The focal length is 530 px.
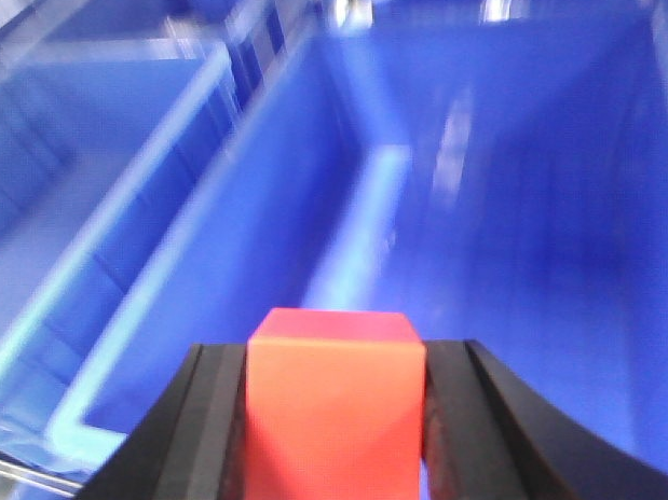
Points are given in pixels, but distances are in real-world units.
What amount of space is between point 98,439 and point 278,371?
0.791ft

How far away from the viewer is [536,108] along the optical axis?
1.826 ft

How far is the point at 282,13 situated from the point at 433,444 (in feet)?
2.336

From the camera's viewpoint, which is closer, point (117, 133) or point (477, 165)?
point (477, 165)

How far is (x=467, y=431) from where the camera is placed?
0.084 meters

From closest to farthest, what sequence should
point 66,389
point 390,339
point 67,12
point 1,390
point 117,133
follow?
1. point 390,339
2. point 1,390
3. point 66,389
4. point 117,133
5. point 67,12

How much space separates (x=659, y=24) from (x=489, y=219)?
0.221m

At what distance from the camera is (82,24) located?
819 mm

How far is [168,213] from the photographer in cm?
49.2

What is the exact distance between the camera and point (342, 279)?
1.751ft

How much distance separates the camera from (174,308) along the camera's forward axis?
0.378 meters

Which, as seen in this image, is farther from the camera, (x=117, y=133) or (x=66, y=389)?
(x=117, y=133)

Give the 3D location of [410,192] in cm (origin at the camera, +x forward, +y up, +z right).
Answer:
(60.4, 6.6, 8.7)

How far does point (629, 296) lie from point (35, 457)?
49.6cm

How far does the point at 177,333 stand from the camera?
0.383m

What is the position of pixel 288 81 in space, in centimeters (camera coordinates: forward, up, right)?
(52.1, 16.6, -4.5)

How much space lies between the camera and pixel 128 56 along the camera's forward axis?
618 millimetres

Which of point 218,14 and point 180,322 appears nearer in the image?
point 180,322

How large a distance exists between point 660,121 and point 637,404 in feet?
0.711

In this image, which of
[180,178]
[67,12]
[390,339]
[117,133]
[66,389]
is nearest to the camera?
[390,339]

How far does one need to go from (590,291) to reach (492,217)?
0.408 feet

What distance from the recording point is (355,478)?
0.344 feet

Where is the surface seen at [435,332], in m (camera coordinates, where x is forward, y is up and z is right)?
(0.471, -0.072, 0.089)
